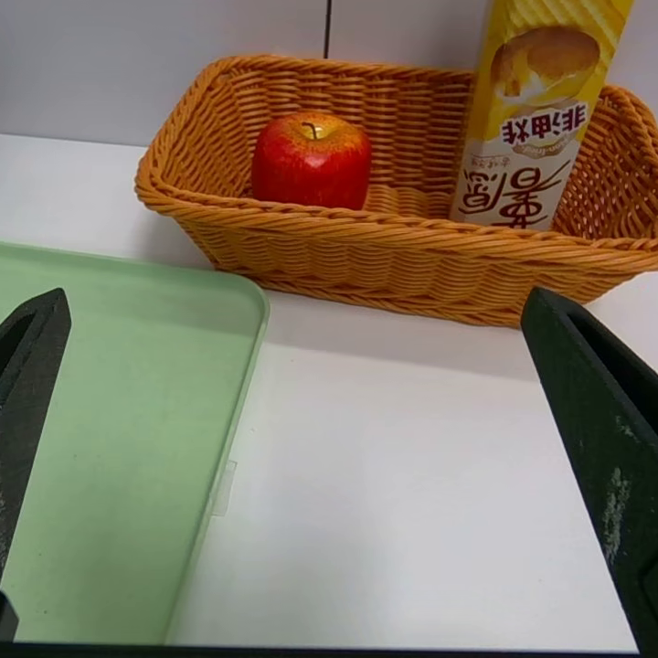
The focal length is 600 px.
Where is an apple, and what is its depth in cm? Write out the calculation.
Location: (313, 149)
Opposite edges: (254, 153), (370, 164)
Size in pixels = √((370 − 254)² + (164 − 153)²) = 117 px
Actual size ≈ 7.4 cm
Depth = focal length × actual size / size in pixels = 600 × 7.4 / 117 = 37.9 cm
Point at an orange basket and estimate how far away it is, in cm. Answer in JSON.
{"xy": [386, 257], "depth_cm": 33.6}
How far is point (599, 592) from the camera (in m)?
0.264
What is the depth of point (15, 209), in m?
0.483
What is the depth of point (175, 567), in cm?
27.5
